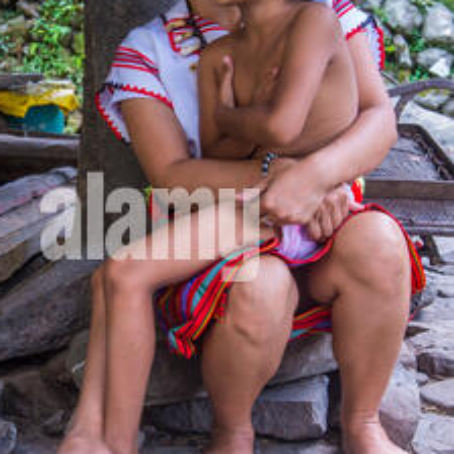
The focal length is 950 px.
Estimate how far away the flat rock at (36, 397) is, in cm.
302.5
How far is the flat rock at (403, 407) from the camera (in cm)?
264.6
